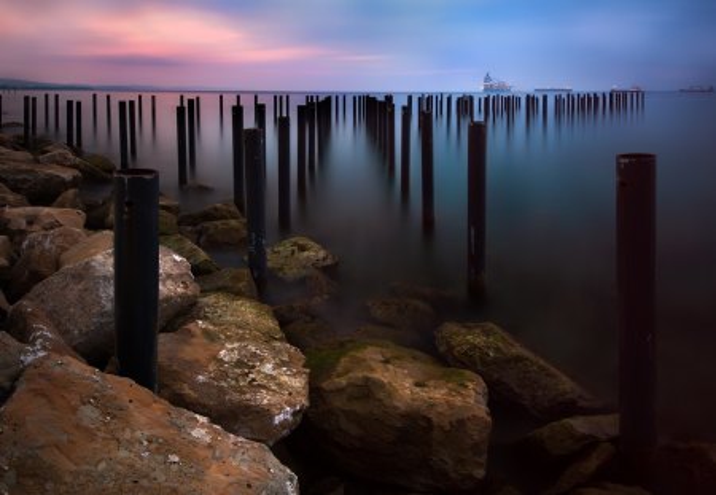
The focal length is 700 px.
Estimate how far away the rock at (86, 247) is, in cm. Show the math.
Opposite edges: (59, 257), (113, 237)
Real size ≈ 39.0 cm
Apparent size = √((113 - 59)² + (257 - 237)²) = 58 px
Distance from the camera = focal length · real size / apparent size = 700 · 39.0 / 58 = 470.7 cm
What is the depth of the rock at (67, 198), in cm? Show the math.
Opposite edges: (52, 205), (83, 205)
Real size ≈ 38.1 cm
Apparent size = 83 - 52 = 31 px
Distance from the camera = focal length · real size / apparent size = 700 · 38.1 / 31 = 860.3 cm
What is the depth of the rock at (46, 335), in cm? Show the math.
Opposite edges: (10, 308), (85, 362)
Real size ≈ 43.6 cm
Apparent size = √((85 - 10)² + (362 - 308)²) = 92 px
Distance from the camera = focal length · real size / apparent size = 700 · 43.6 / 92 = 331.7 cm
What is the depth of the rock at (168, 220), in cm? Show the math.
Opposite edges: (163, 209), (163, 235)
Real size ≈ 31.0 cm
Apparent size = 235 - 209 = 26 px
Distance from the camera = focal length · real size / apparent size = 700 · 31.0 / 26 = 834.6 cm
